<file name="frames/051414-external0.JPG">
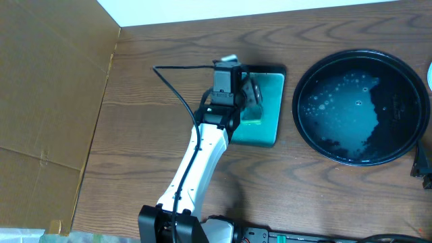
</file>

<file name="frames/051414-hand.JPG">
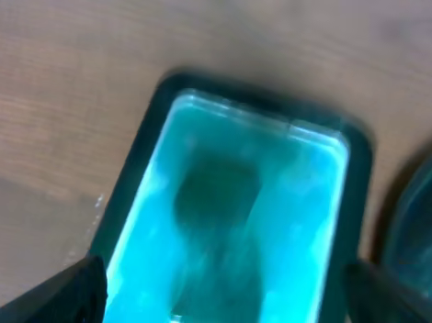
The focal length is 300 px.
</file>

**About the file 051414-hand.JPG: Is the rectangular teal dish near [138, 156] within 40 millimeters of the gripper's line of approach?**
no

